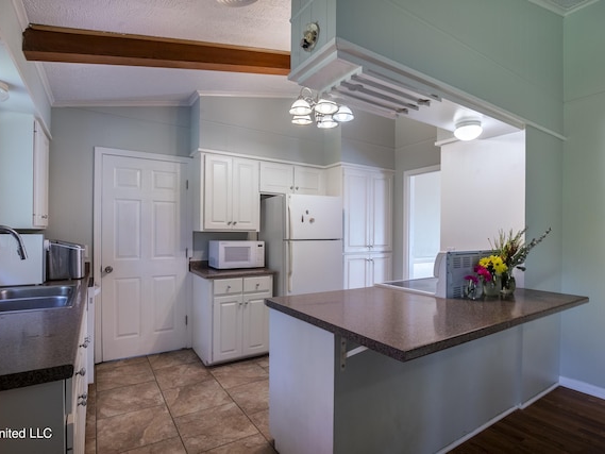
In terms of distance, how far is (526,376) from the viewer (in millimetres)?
2448

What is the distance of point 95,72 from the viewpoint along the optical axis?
100.0 inches

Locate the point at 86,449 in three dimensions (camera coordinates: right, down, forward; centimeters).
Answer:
(-127, 130, 195)

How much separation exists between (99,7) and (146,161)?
1.67m

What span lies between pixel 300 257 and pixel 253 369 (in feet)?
3.76

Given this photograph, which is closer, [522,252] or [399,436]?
[399,436]

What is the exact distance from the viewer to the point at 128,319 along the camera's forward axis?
129 inches

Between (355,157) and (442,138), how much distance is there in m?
1.35

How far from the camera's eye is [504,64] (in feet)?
7.13

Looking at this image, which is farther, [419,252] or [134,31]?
[419,252]

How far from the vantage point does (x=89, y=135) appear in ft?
10.2

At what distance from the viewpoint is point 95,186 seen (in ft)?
10.3

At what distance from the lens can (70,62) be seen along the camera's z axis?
7.17ft

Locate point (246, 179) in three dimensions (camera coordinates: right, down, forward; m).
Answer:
(-0.60, -0.51, 3.55)

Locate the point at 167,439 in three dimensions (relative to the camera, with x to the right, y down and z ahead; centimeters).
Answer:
(-84, 132, 206)

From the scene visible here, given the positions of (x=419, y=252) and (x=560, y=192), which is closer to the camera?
(x=560, y=192)

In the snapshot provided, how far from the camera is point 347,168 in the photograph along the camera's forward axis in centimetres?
400

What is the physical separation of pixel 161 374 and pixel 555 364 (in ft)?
10.9

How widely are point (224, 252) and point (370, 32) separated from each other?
241 cm

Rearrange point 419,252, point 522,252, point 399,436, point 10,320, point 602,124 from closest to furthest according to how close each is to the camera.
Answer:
point 10,320 < point 399,436 < point 522,252 < point 602,124 < point 419,252

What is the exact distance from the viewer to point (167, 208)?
3472 millimetres

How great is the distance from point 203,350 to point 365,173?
2700 mm

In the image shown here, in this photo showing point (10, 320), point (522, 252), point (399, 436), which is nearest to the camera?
point (10, 320)
